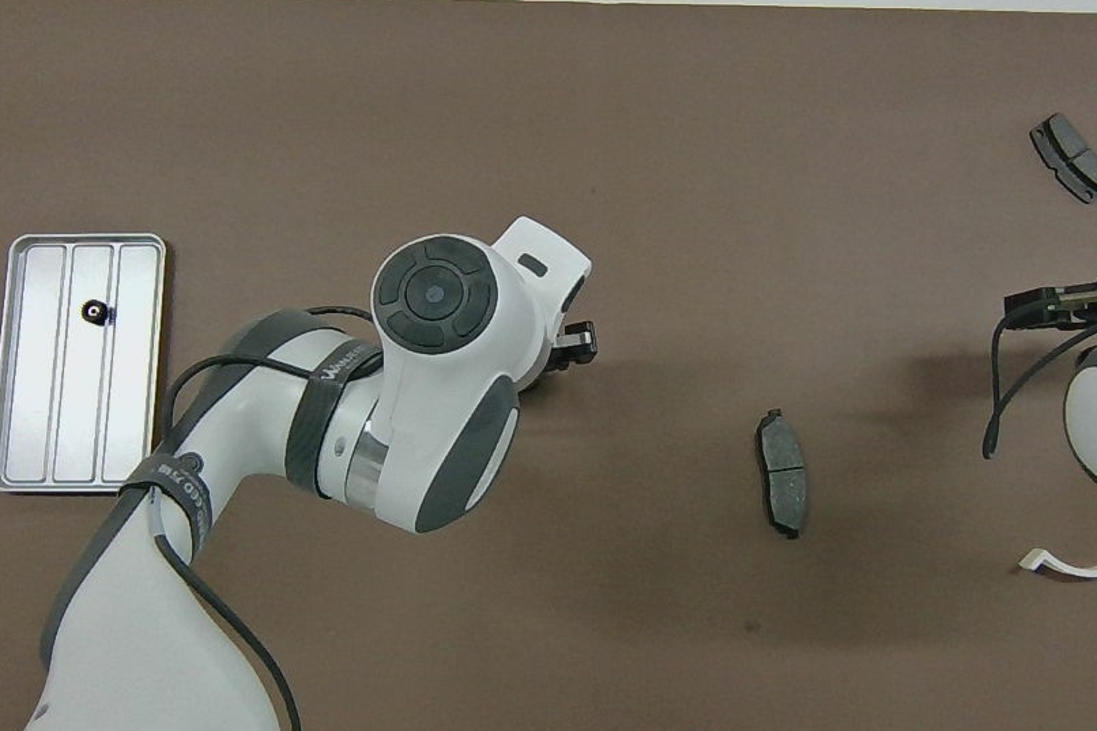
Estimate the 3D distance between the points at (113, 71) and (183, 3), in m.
0.10
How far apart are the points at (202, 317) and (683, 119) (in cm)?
50.1
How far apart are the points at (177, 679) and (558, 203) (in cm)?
59.8
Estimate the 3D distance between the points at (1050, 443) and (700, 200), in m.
0.40
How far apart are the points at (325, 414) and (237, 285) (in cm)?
39.9
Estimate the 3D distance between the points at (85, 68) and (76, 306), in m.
0.24
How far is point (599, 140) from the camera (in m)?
0.91
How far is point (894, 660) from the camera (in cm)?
84.9
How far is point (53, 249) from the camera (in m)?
0.89
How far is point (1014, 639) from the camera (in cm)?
85.2
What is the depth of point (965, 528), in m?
0.86
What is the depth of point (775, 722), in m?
0.84
